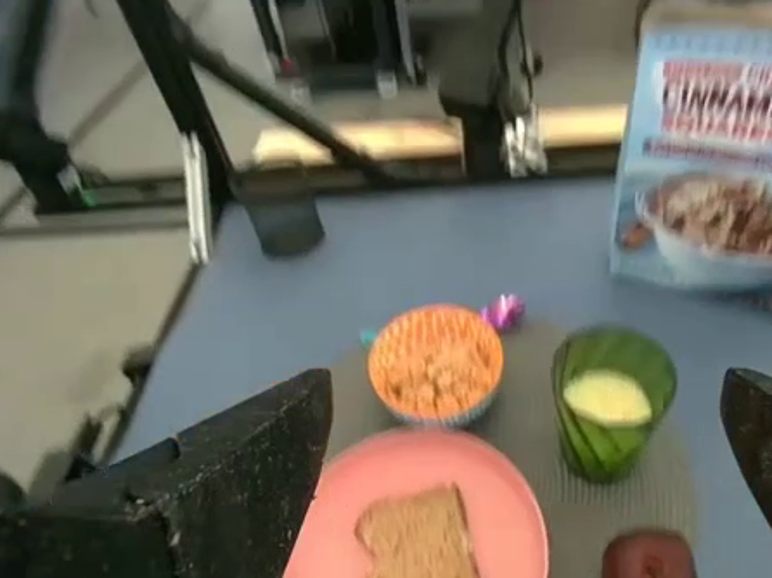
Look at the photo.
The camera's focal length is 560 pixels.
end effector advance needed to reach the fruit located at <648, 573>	6.5 in.
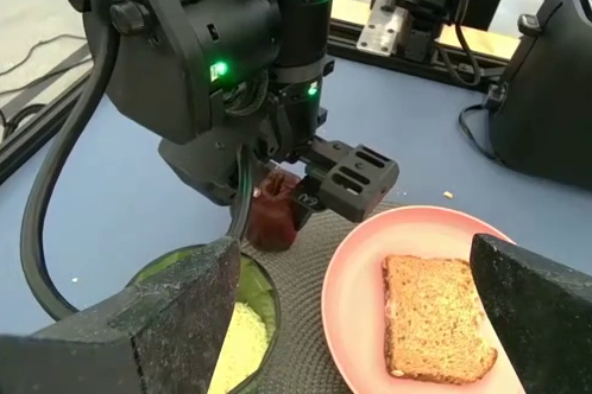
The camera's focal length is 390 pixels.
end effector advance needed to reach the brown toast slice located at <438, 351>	5.5 in.
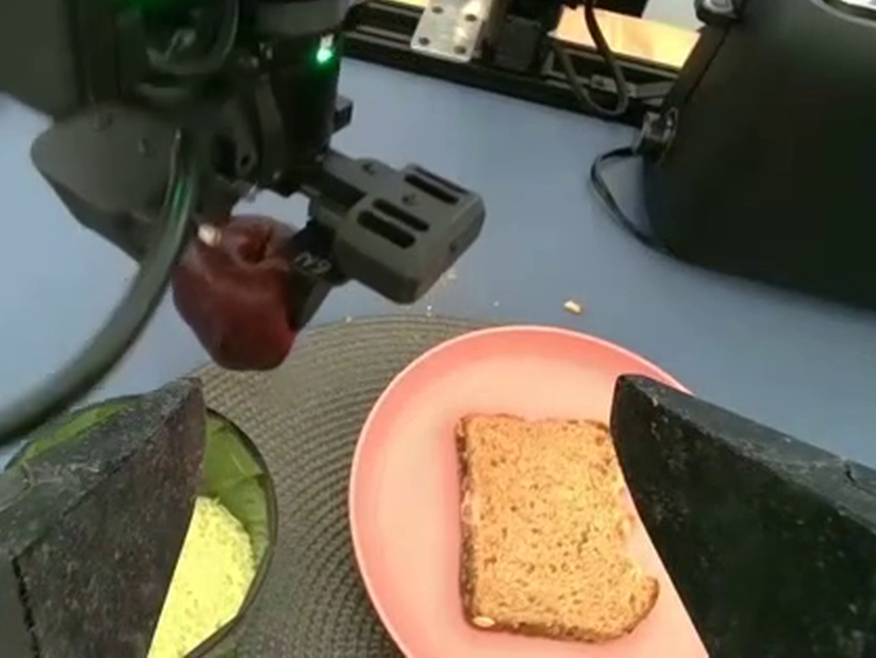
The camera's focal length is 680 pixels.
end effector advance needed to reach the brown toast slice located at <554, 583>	5.5 in.
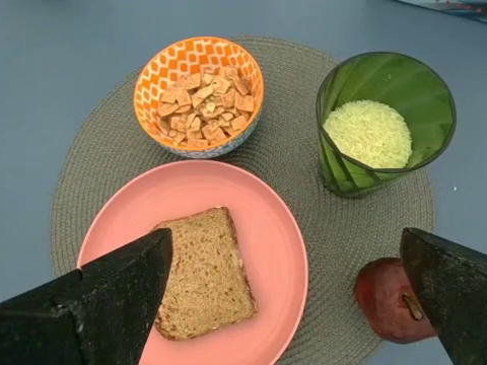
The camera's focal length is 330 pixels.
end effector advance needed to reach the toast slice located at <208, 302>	5.0 in.
